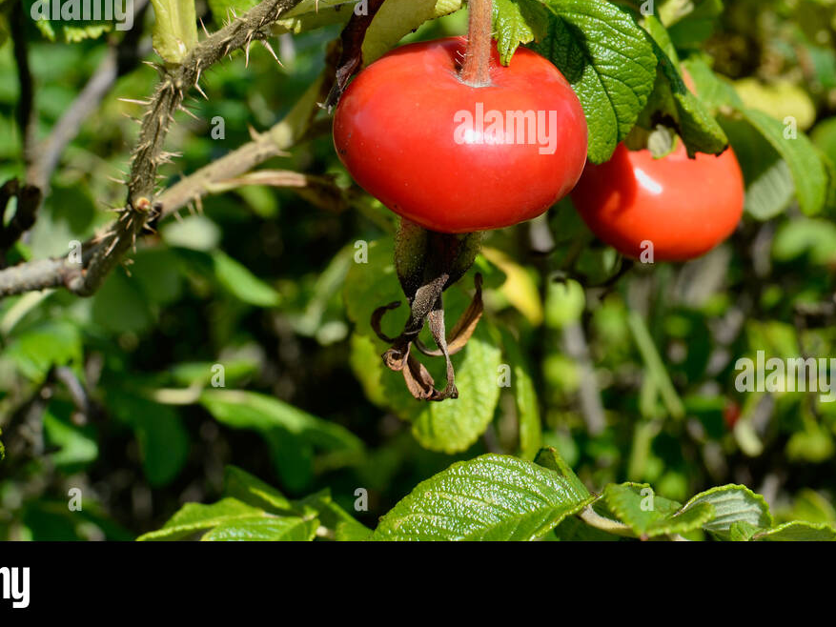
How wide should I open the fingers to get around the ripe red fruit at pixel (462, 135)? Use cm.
2.4

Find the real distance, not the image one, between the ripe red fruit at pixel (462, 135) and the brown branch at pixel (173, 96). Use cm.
3.5

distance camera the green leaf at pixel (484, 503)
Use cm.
15.9

